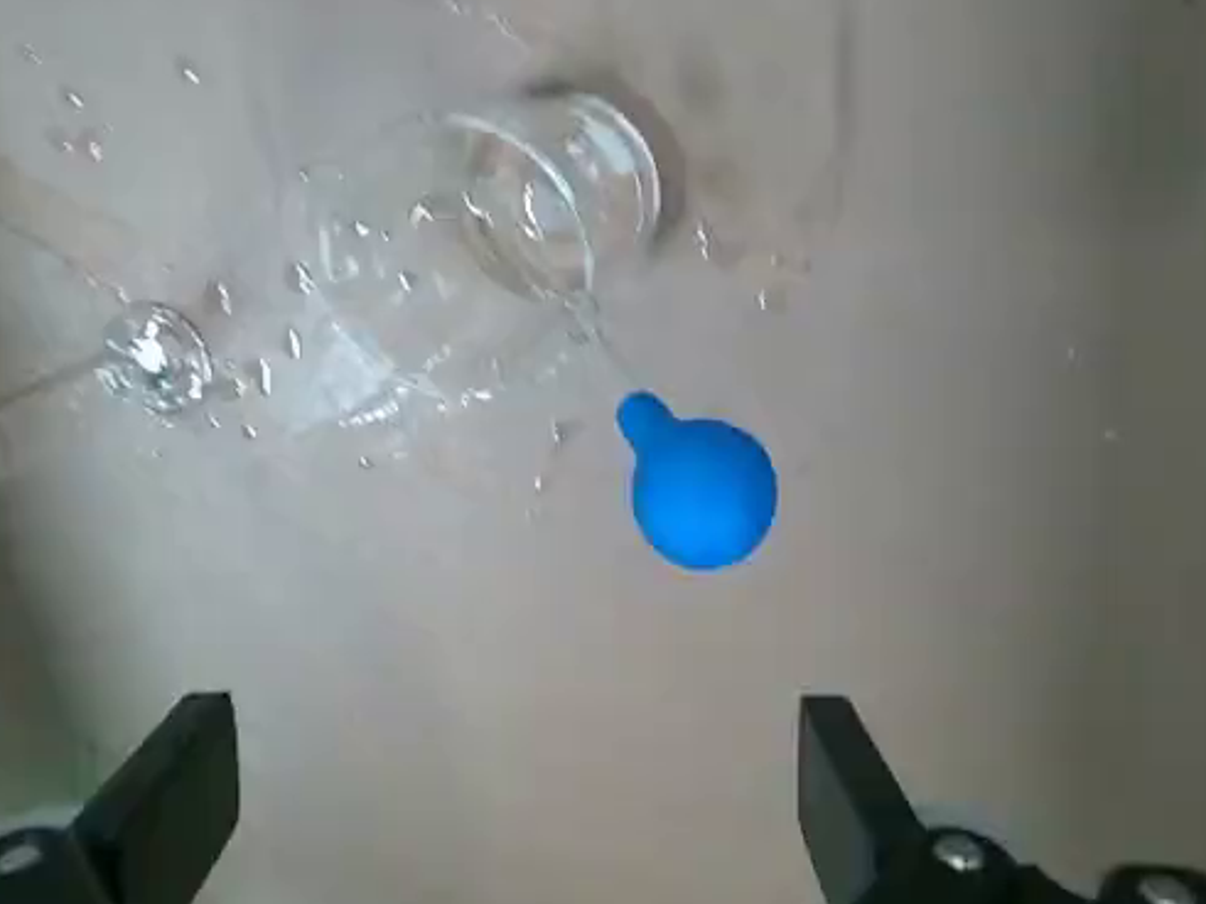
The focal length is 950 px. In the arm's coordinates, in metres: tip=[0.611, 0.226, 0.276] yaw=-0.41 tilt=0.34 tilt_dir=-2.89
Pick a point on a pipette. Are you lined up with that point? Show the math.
Pipette: at (703, 492)
Spot straight below the gripper: (625, 510)
Error right in the image ≈ 0.018 m
Error up in the image ≈ 0.010 m
Image right, in the arm's axes = (cos(yaw), sin(yaw)) = (cos(-0.41), sin(-0.41)) = (0.917, -0.399)
Image up, in the arm's axes = (-sin(yaw), cos(yaw)) = (0.399, 0.917)
Move = error right × image right + error up × image up = 0.018 × (0.917, -0.399) + 0.010 × (0.399, 0.917) = (0.020, 0.002) m
Target = tip + move = (0.611, 0.226) + (0.020, 0.002) = (0.631, 0.228) m
Distance to move = √(0.020² + 0.002²) = 0.02010 m
Lined up (within 0.02 m)? 0.02010 ≥ 0.02, so no
